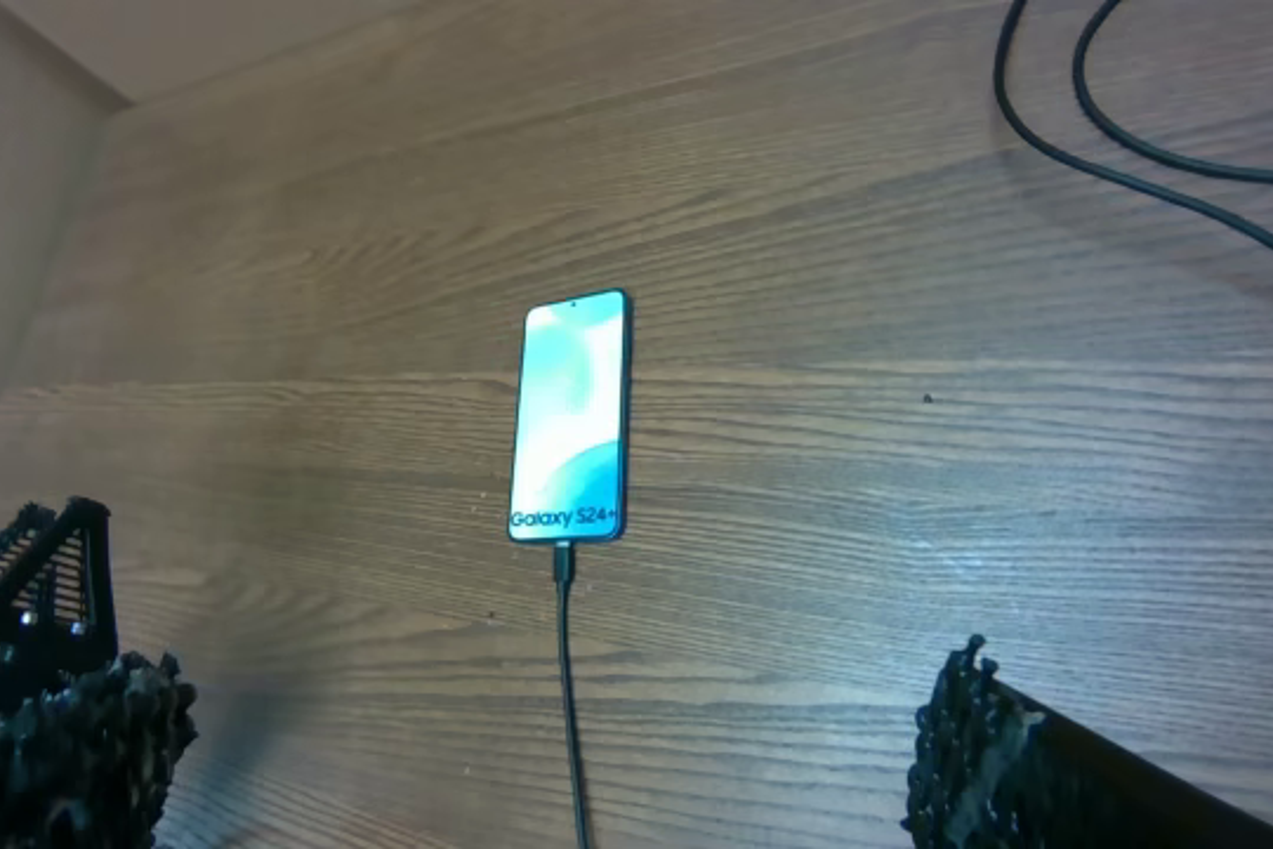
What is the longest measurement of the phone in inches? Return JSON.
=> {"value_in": 6.2}
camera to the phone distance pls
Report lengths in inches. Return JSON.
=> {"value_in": 19.0}
